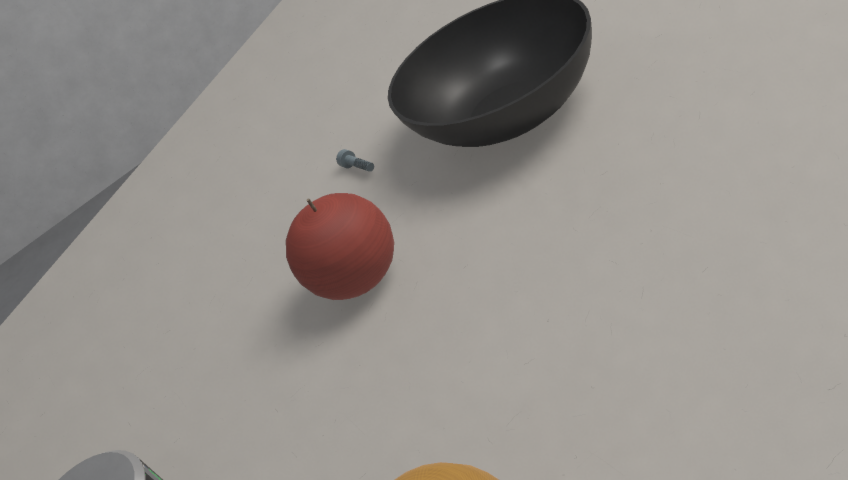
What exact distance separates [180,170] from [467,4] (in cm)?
33.5

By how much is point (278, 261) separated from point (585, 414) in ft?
1.016

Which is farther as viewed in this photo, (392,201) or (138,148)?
(138,148)

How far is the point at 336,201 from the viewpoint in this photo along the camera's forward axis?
0.567 m

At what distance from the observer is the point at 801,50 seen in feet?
1.901

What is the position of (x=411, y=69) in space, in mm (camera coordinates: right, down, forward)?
(-10, -140, 703)

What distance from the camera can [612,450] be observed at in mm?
422

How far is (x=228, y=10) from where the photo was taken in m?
2.756

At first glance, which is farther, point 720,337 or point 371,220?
point 371,220

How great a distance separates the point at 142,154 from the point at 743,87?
8.193 feet

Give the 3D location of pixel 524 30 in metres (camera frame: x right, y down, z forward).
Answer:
(0.083, -0.173, 0.706)

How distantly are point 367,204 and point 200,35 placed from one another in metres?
2.359

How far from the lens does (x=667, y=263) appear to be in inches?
19.44

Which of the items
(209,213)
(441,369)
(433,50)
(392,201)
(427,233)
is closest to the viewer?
(441,369)

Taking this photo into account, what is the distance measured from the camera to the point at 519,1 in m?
0.698

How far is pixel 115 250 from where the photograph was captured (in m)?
0.802

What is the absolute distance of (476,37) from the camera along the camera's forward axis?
2.360 ft
